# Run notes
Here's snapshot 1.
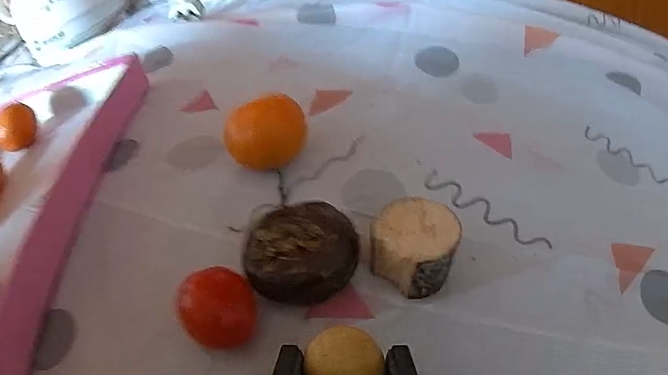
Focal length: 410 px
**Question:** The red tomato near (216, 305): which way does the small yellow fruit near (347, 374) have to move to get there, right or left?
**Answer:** left

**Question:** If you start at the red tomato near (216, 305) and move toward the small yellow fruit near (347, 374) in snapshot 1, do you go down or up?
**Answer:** down

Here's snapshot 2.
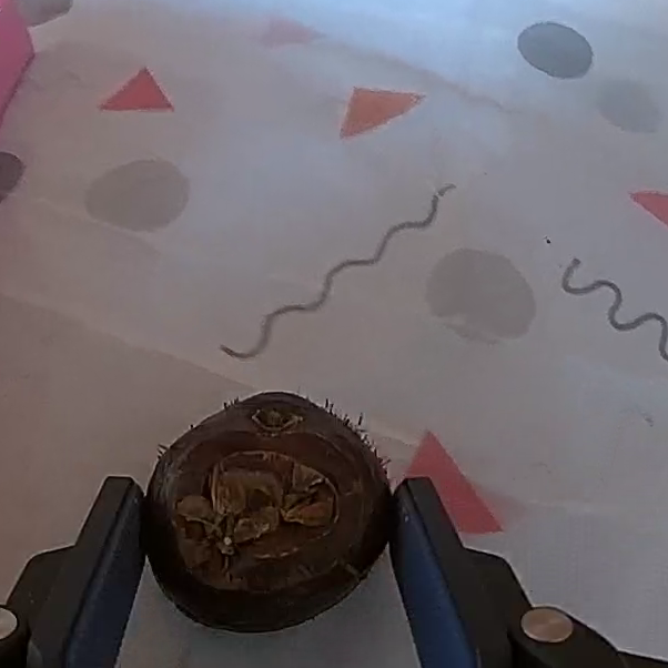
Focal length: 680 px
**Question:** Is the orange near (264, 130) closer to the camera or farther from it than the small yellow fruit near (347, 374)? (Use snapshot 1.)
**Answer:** farther

